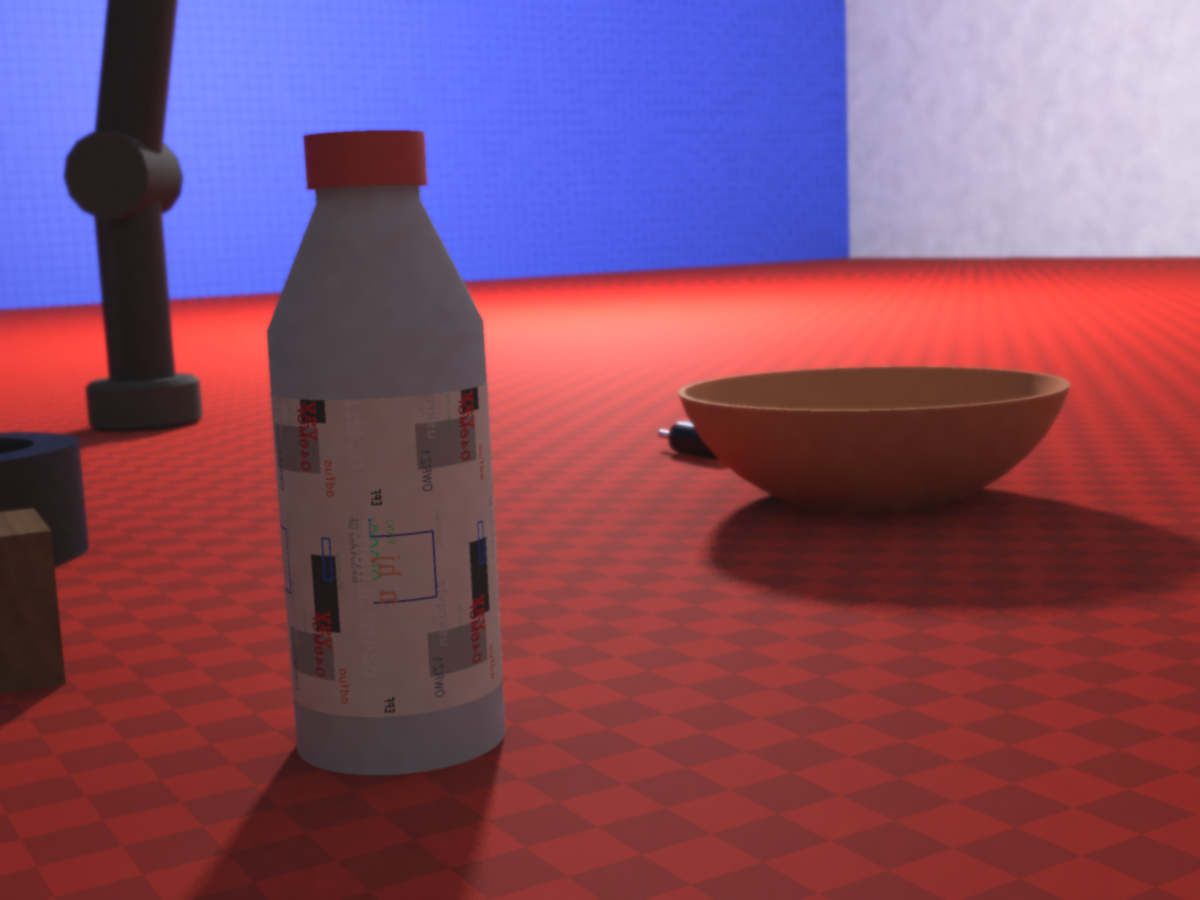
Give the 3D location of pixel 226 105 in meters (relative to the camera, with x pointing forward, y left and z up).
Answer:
(3.518, 0.880, 0.812)

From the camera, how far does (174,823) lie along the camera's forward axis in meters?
0.344

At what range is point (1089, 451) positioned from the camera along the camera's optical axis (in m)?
0.809

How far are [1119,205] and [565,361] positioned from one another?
2610 mm

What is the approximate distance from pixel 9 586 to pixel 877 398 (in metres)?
0.466

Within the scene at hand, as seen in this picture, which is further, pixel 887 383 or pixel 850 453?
pixel 887 383

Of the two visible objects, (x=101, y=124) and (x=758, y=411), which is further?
(x=101, y=124)

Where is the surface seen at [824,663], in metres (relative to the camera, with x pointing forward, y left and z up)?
(0.446, -0.067, -0.064)

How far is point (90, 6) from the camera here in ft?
10.951

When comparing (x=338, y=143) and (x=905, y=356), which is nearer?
(x=338, y=143)

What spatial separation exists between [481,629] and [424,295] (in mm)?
85

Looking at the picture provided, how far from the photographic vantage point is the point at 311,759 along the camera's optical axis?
0.378m

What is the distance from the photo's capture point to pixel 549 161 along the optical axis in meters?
3.977

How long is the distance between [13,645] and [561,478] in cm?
37.9

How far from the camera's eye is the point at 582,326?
1.968m

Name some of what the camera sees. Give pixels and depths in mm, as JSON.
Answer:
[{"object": "bowl", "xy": [874, 441], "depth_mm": 619}]

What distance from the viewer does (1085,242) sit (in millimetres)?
3772

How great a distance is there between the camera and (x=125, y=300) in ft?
3.474
